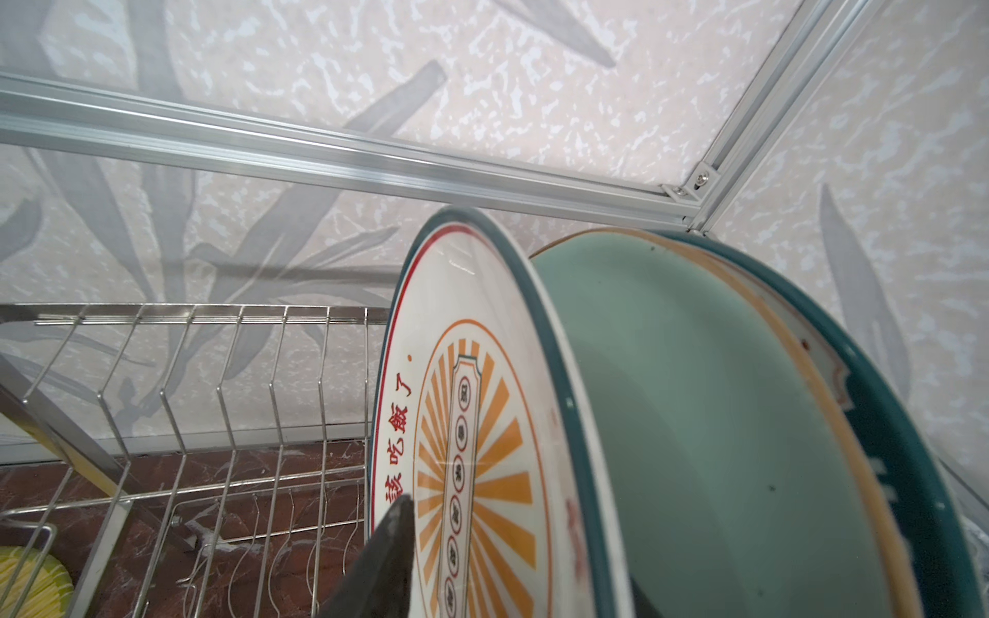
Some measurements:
Q: how far sideways is the teal plate located at 877,417 from the tool tip
A: 91mm right to line up with the teal plate located at 877,417.
Q: Am I supposed to move up or down in my camera frame to point at the teal plate located at 877,417?
A: Looks like up.
